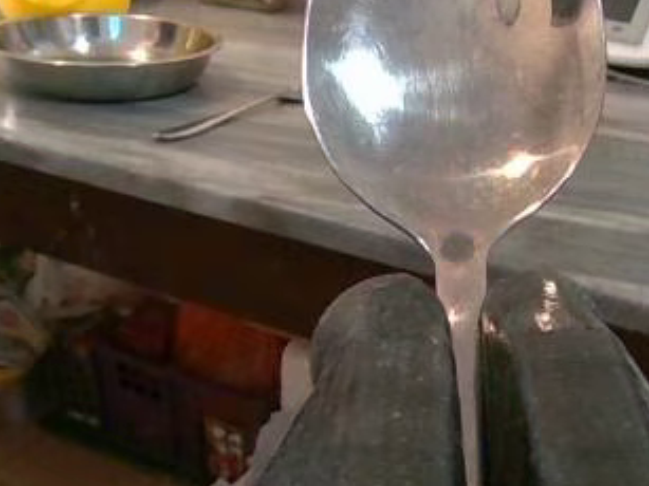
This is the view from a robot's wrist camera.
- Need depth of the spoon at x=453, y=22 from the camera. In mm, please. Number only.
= 118
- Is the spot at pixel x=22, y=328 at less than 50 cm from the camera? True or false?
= False
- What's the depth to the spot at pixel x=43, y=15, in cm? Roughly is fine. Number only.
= 67
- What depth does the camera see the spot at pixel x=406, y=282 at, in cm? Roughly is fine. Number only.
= 10
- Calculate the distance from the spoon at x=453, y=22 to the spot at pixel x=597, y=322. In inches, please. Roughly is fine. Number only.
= 2
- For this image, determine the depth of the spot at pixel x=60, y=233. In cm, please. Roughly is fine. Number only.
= 59
